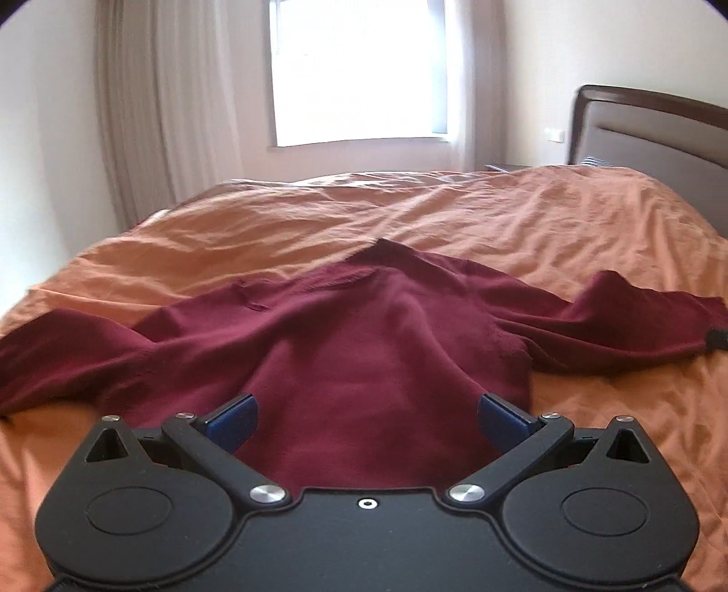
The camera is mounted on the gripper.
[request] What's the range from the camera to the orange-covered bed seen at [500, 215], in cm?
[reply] Relative to the camera, the orange-covered bed seen at [500, 215] sits at a depth of 59.5 cm.
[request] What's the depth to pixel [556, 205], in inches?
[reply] The range from the camera to pixel [556, 205] is 24.5 in.
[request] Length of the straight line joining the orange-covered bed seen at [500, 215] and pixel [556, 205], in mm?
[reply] Pixel [556, 205] lies at a distance from the orange-covered bed seen at [500, 215] of about 158 mm.
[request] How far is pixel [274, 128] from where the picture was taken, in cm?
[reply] Pixel [274, 128] is at a depth of 225.3 cm.
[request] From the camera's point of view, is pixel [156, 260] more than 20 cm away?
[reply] yes
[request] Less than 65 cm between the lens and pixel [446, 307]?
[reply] yes
